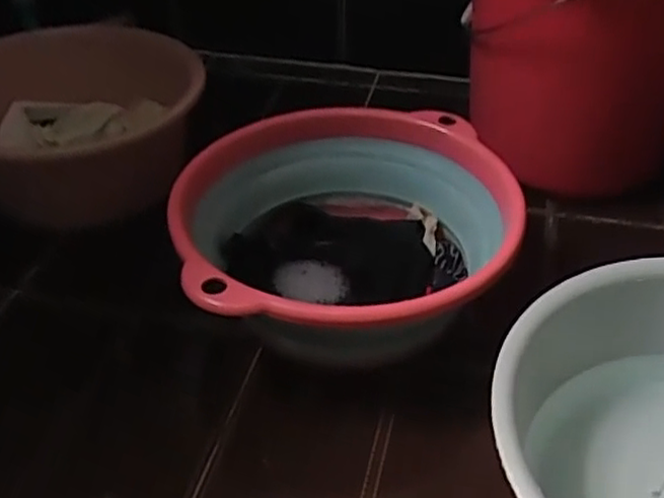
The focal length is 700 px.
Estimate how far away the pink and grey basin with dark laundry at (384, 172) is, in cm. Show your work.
Edges: (168, 230), (526, 230)
Actual span ≈ 38.3 cm
Span in the image = 526 − 168 = 358 px
Distance = focal length × actual span / span in the image = 700 × 38.3 / 358 = 74.9 cm
